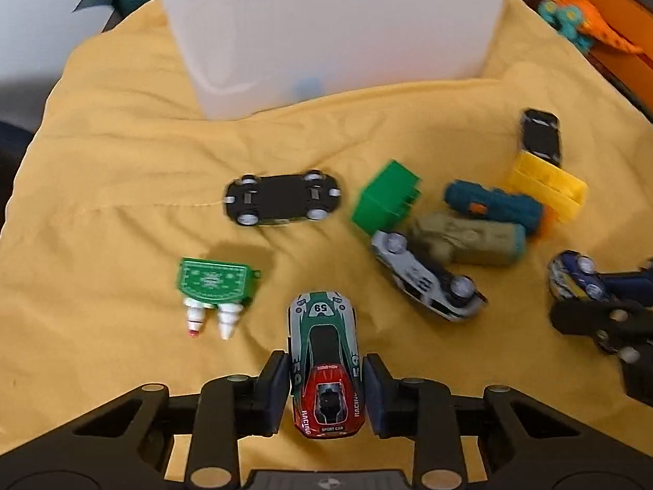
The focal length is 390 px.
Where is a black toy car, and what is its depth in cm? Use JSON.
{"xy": [253, 201], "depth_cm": 20.5}
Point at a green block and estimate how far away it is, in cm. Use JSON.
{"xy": [387, 198], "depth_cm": 18.7}
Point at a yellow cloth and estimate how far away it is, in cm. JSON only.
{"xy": [123, 177], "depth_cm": 23.4}
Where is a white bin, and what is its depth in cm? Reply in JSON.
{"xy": [288, 2], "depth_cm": 18.8}
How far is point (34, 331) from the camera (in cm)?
18.1
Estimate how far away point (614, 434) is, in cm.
14.3
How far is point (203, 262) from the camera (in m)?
0.179
